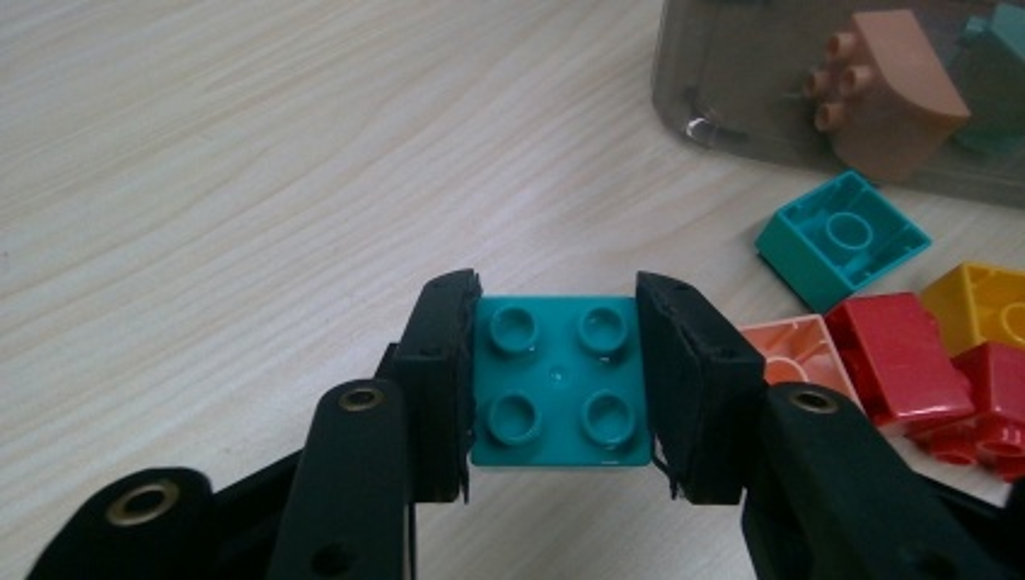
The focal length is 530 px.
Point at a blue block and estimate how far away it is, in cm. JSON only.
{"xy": [557, 344], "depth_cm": 10.0}
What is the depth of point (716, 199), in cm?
18.8
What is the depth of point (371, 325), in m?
0.171
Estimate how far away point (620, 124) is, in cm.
20.6
